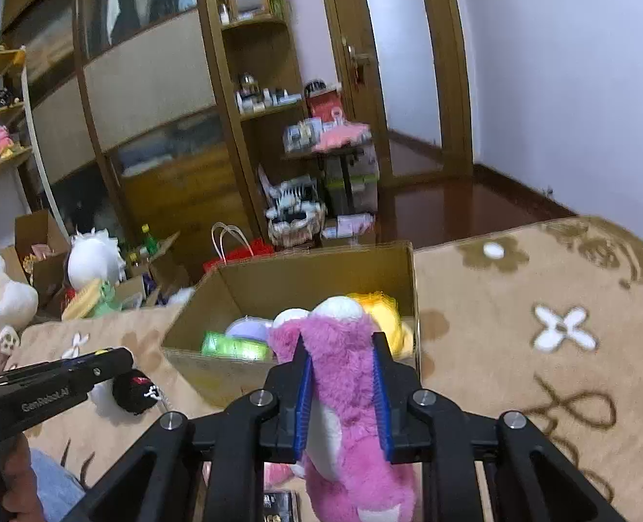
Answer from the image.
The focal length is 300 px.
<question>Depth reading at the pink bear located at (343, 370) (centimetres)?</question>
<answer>9.6 centimetres</answer>
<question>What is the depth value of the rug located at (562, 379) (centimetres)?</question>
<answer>21.3 centimetres</answer>
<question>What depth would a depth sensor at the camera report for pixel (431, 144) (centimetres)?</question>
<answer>192.5 centimetres</answer>
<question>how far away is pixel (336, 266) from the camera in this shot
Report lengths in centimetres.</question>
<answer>33.0 centimetres</answer>
